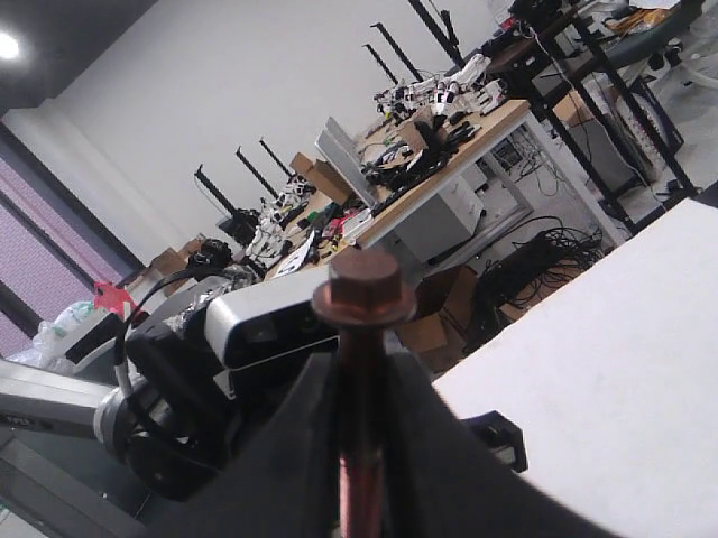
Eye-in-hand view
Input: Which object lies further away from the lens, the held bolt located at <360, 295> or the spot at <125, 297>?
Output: the spot at <125, 297>
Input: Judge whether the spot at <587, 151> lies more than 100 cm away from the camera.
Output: yes
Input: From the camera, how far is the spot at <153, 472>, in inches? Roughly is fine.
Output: 12 in
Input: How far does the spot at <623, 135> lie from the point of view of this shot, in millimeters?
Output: 2327 mm
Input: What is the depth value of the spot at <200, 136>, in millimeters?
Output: 5111 mm
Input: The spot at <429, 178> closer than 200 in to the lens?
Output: yes
